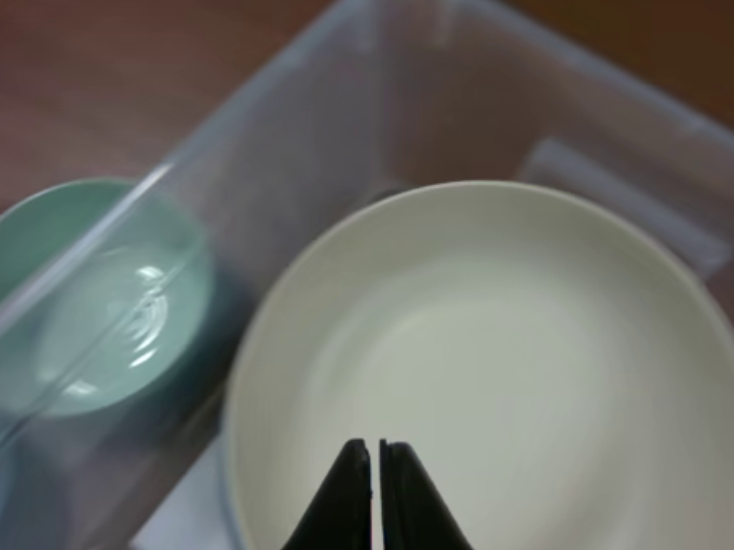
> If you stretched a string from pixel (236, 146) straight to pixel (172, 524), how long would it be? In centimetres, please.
18.0 centimetres
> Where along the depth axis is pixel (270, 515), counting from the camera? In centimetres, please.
21.3 centimetres
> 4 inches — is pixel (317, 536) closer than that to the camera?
yep
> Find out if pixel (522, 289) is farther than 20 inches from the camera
nope
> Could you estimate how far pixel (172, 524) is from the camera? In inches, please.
9.9 inches
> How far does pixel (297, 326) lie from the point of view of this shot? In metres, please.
0.228 metres
